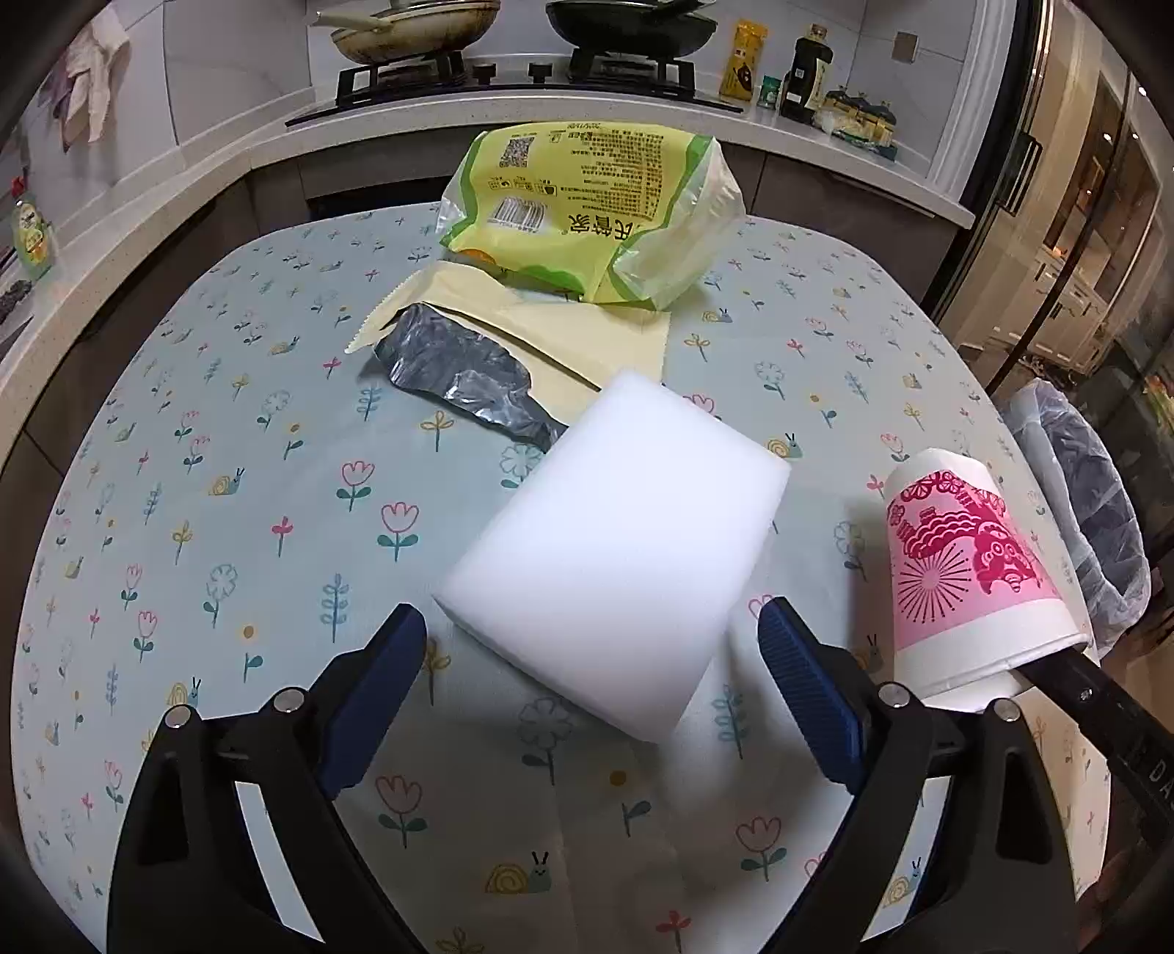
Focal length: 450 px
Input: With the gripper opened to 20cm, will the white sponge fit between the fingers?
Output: Yes
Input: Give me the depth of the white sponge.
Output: 11.5cm
